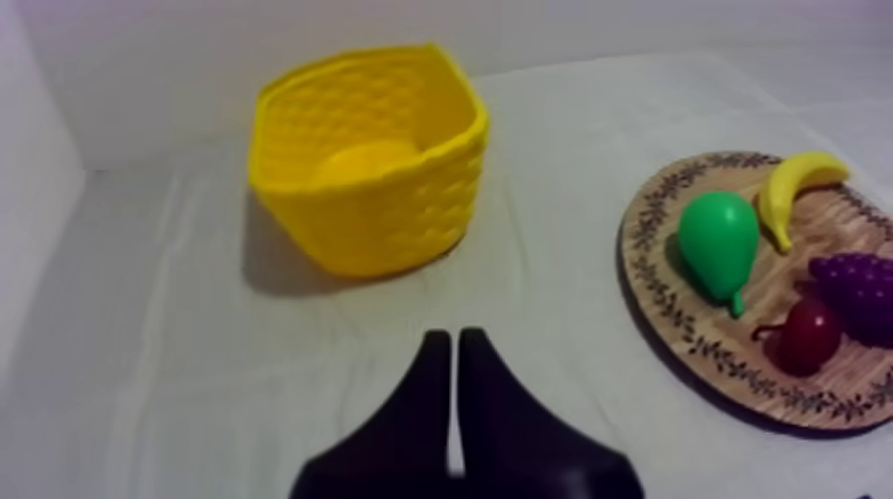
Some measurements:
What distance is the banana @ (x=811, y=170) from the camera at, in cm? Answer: 42.2 cm.
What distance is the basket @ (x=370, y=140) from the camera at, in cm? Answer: 56.9 cm.
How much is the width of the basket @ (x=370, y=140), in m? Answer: 0.183 m.
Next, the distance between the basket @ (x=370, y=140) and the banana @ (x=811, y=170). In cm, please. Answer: 48.4 cm.
